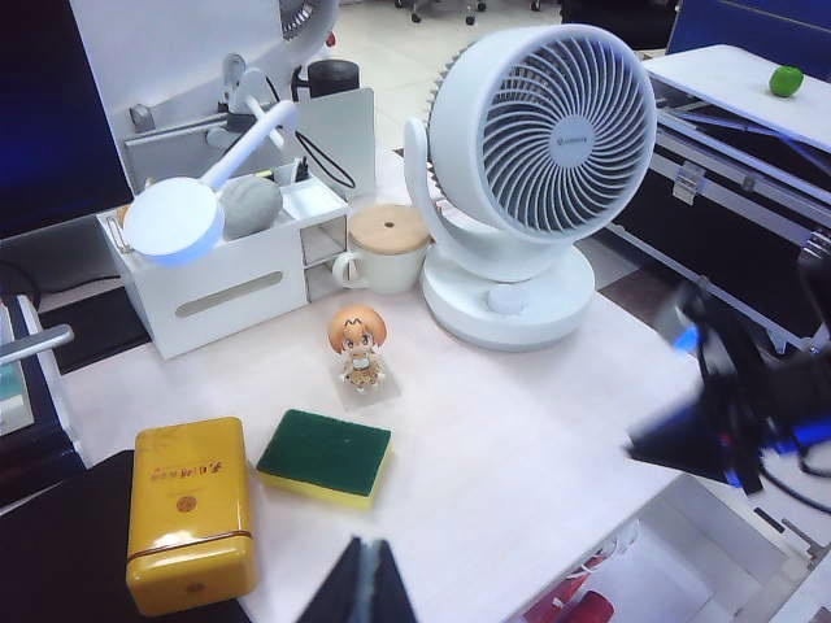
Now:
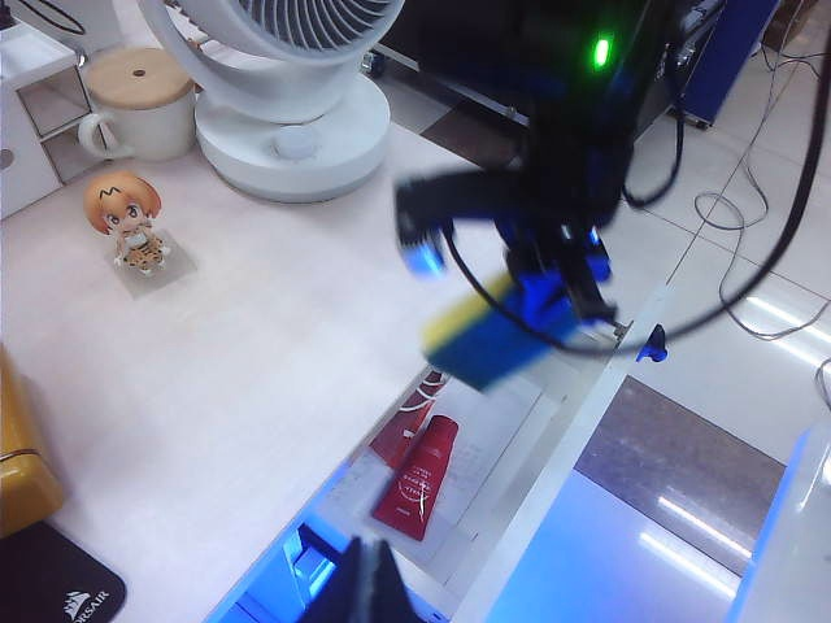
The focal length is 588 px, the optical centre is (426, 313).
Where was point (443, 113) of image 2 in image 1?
[629, 271]
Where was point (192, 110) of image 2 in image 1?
[423, 259]
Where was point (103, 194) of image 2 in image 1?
[348, 323]
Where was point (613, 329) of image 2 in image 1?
[807, 545]
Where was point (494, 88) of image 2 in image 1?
moved
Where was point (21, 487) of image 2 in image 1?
[230, 565]
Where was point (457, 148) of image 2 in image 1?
[640, 307]
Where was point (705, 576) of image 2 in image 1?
out of view
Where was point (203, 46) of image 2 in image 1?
[444, 209]
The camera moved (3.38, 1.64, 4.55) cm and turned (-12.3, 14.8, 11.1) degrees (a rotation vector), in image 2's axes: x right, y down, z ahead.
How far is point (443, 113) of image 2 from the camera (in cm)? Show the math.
Same point in image 1: (629, 271)
Lens distortion: small
Corrected for the turn = (629, 271) rotated by (12.3, -14.8, -11.1) degrees = (451, 122)
Disparity in y = 122 - 113 = 9 px, too small to triangulate
Estimated depth ≈ 209.8 cm
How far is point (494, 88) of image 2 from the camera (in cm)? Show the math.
Same point in image 1: it moved, so can't triangulate
Estimated depth ≈ 29.3 cm
